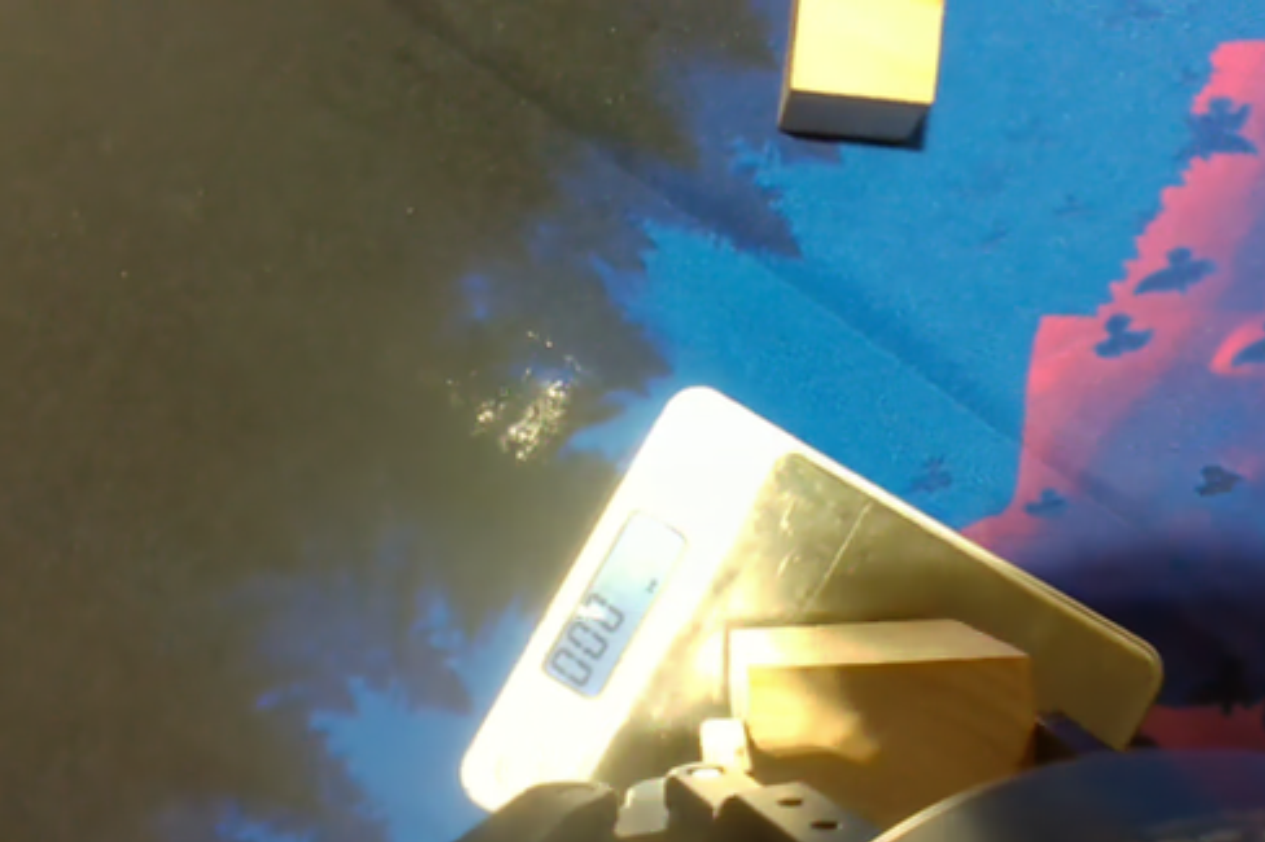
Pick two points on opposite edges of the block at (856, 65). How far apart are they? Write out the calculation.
Physical span ≈ 3.1 cm
Endpoints: (789, 59), (937, 73)
Span in pixels = sqrt((937 - 789)^2 + (73 - 59)^2) = 149 px
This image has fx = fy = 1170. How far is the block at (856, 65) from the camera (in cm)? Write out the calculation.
Depth = focal length * physical span / span in pixels = 1170 * 3.1 / 149 = 24.3 cm
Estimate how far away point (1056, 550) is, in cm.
27.4
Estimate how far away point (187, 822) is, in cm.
26.9
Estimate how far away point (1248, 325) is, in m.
0.28
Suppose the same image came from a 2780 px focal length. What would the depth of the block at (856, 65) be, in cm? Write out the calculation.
Depth = focal length * physical span / span in pixels = 2780 * 3.1 / 149 = 57.8 cm
